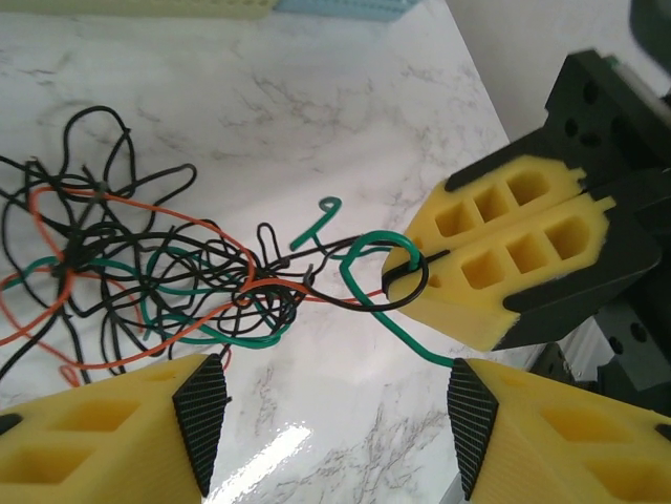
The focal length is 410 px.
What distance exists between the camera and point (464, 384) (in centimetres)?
8.6

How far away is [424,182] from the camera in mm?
434

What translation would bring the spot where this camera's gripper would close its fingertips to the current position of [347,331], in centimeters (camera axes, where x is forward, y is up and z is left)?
(21.9, -3.2, -1.0)

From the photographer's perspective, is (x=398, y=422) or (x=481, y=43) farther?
(x=481, y=43)

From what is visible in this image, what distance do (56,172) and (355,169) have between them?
0.755ft

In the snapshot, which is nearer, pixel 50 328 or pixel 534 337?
pixel 534 337

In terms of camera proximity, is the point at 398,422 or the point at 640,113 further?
the point at 398,422

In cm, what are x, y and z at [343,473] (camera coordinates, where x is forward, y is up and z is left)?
(27.9, -15.2, -0.7)

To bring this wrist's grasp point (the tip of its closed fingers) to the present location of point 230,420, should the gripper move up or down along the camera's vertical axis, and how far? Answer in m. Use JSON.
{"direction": "down", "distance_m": 0.070}

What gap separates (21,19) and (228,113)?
0.404ft

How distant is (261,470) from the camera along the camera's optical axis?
9.61 inches

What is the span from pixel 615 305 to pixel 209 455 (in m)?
0.138

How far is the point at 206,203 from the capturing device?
267 millimetres

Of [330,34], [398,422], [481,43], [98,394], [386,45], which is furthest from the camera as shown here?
[481,43]

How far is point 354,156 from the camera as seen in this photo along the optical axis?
0.373m

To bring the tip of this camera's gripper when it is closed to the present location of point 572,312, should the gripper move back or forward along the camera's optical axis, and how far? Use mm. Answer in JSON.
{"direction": "forward", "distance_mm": 22}

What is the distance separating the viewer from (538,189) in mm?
123

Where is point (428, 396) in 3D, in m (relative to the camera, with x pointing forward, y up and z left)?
(0.352, -0.125, -0.082)

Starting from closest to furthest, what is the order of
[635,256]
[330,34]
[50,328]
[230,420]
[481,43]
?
[635,256], [50,328], [230,420], [330,34], [481,43]

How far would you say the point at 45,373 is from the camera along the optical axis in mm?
191

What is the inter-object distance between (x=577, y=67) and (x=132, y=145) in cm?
23.0

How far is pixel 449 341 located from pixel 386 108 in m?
0.243

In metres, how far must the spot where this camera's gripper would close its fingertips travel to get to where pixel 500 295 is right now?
0.051

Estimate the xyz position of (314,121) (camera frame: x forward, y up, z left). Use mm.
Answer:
(351, 111, 17)

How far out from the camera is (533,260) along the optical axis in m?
0.114

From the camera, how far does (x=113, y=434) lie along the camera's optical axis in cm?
6.1

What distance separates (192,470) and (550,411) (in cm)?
6.7
